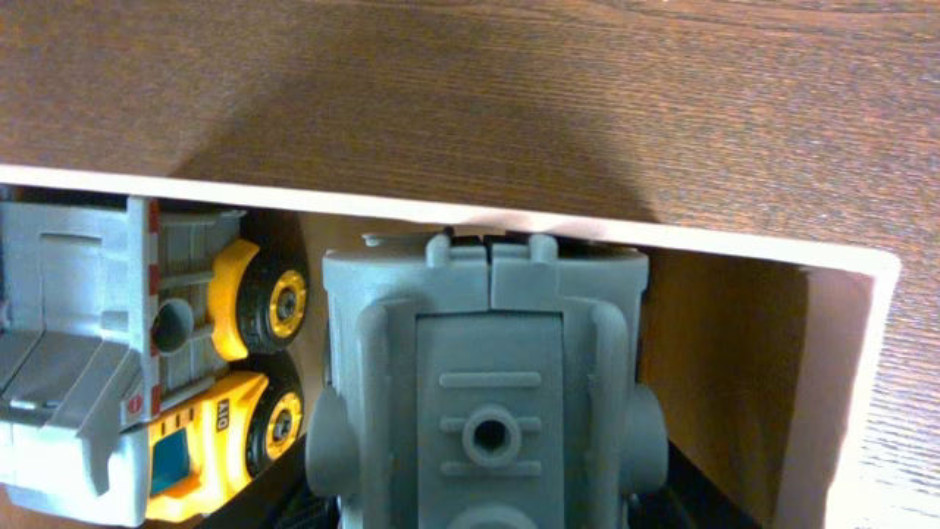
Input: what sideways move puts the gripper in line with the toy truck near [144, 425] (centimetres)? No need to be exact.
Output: left: 8 cm
